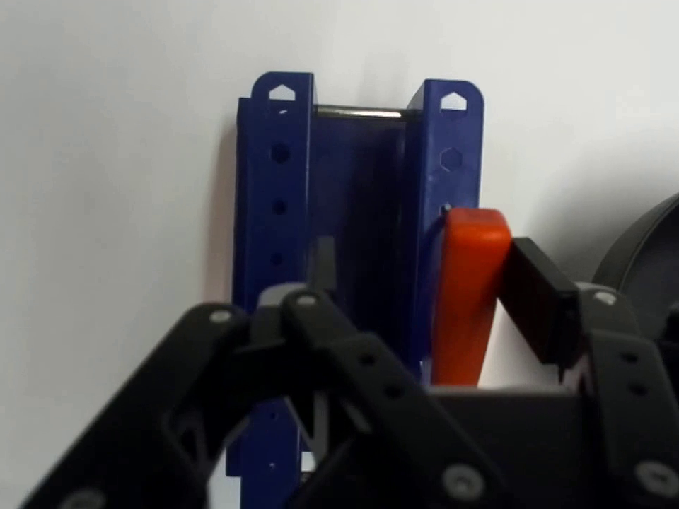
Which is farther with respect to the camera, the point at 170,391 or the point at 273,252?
the point at 273,252

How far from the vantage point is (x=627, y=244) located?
10.20 inches

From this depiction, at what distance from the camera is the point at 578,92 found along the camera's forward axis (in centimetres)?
29.3

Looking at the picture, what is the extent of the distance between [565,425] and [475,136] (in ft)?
0.506

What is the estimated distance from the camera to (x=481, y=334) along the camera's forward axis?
0.556 ft

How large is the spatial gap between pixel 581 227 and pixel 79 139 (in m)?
0.283

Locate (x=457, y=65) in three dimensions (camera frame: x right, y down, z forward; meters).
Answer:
(0.066, -0.106, 0.292)

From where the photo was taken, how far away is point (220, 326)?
0.109 metres

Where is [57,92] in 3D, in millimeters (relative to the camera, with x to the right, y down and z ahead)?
(-156, -90, 288)

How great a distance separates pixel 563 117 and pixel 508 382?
0.499 feet

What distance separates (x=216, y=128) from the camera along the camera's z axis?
28.9 centimetres

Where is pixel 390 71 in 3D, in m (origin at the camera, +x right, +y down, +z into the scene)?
(0.029, -0.102, 0.291)

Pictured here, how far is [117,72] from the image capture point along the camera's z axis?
0.289 m

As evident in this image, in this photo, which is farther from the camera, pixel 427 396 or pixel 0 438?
pixel 0 438

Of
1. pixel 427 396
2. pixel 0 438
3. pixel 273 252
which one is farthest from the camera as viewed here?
pixel 0 438

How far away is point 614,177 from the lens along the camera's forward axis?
29.2 cm

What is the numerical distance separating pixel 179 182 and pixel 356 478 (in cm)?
24.1

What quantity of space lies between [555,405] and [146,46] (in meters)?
0.284

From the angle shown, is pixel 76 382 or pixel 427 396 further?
pixel 76 382

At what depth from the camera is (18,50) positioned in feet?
0.944

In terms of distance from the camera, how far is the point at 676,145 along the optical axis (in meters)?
0.293

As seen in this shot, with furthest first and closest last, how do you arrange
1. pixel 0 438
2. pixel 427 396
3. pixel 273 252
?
pixel 0 438, pixel 273 252, pixel 427 396

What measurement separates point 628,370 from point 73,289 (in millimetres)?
277
